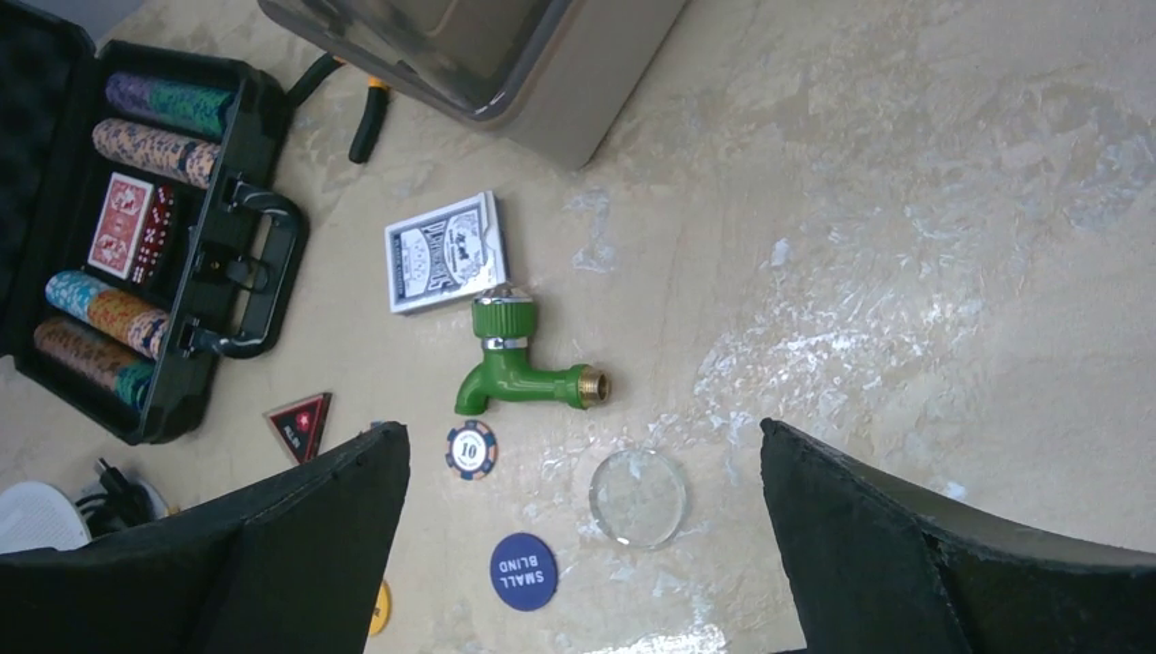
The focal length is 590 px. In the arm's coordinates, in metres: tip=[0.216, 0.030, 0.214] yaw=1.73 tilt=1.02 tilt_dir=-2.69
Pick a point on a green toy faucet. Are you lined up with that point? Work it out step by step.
Green toy faucet: pixel (503, 378)
Spot straight below the gripper: (740, 427)
Error right in the picture ≈ -0.139 m
Error up in the picture ≈ 0.030 m
Picture right, in the arm's axes = (cos(yaw), sin(yaw)) = (cos(1.73), sin(1.73)) = (-0.159, 0.987)
Picture up, in the arm's axes = (-sin(yaw), cos(yaw)) = (-0.987, -0.159)
Move = error right * picture right + error up * picture up = -0.139 * (-0.159, 0.987) + 0.030 * (-0.987, -0.159) = (-0.008, -0.142) m
Target = tip + move = (0.216, 0.030) + (-0.008, -0.142) = (0.208, -0.112) m
Length of the move = sqrt((-0.008)^2 + (-0.142)^2) = 0.142 m
Lined up (within 0.02 m)? 0.142 >= 0.02, so no
